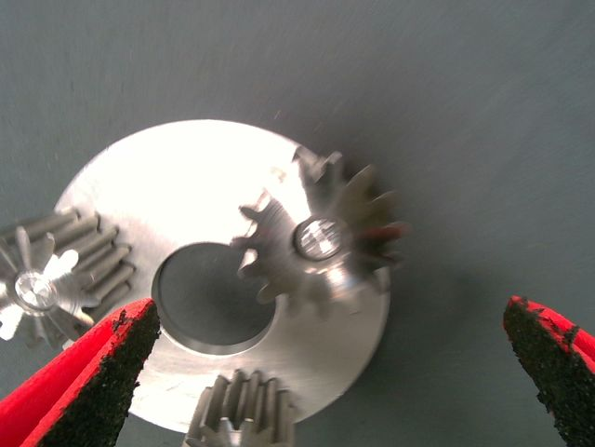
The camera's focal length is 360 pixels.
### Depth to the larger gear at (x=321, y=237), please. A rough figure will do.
10 centimetres.

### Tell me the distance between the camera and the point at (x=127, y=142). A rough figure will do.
12 centimetres.

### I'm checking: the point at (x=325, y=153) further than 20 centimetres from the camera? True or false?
False.

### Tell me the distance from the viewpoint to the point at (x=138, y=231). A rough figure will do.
13 centimetres.

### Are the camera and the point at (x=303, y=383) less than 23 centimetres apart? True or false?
True.

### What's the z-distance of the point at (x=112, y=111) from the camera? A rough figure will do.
12 centimetres.

